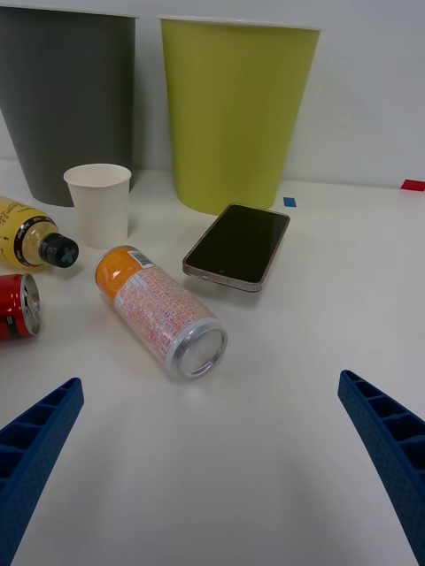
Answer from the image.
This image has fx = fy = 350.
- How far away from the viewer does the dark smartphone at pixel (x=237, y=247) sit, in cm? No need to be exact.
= 36
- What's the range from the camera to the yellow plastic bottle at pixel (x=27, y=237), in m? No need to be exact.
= 0.34
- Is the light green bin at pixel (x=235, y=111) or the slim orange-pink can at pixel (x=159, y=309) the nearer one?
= slim orange-pink can
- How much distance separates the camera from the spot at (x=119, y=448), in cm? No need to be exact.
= 22
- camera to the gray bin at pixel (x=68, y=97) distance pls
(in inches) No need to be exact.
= 16
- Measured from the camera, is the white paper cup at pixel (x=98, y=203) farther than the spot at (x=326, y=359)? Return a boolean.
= true
